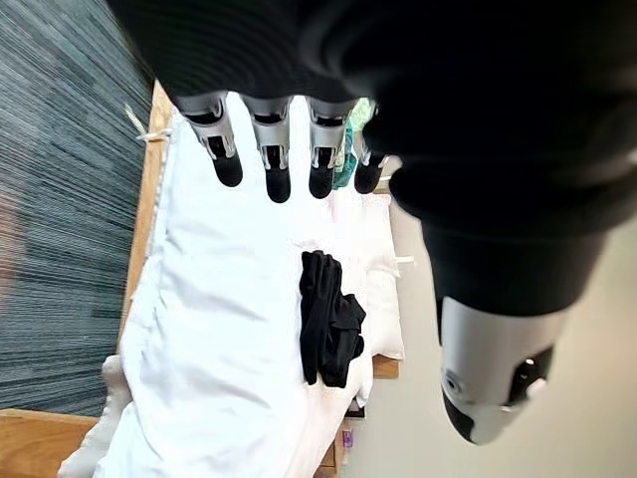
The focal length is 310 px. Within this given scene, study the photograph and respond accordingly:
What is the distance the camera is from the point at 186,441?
400 millimetres

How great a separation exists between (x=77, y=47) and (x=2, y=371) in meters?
0.690

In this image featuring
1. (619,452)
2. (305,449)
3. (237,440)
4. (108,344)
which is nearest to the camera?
(237,440)

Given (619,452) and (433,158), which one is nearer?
(433,158)

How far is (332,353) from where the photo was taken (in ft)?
1.899

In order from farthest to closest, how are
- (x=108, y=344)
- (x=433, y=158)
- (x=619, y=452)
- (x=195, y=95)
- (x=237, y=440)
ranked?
1. (x=619, y=452)
2. (x=108, y=344)
3. (x=237, y=440)
4. (x=195, y=95)
5. (x=433, y=158)

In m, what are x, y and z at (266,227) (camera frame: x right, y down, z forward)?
(-0.093, -0.046, 0.486)

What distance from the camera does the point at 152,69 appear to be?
0.080m

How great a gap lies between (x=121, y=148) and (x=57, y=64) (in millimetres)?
202

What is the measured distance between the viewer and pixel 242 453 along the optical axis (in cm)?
40.4

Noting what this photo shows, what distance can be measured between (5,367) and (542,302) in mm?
794

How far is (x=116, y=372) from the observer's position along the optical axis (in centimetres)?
45.7

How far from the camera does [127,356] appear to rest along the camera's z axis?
0.452m

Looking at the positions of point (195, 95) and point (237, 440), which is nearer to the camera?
point (195, 95)

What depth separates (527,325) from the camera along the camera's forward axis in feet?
0.272

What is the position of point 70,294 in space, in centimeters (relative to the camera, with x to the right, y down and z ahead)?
(-53.9, 7.9, 66.0)

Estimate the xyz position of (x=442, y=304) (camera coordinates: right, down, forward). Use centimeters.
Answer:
(3.6, 1.4, 9.5)

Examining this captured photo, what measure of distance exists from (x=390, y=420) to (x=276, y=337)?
1.437 meters

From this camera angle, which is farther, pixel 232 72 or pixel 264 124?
pixel 264 124

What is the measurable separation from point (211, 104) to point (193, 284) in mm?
413

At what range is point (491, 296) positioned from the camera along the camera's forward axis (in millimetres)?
81

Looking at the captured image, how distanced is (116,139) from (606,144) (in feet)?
3.183

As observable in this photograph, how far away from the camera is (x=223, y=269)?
1.544 feet
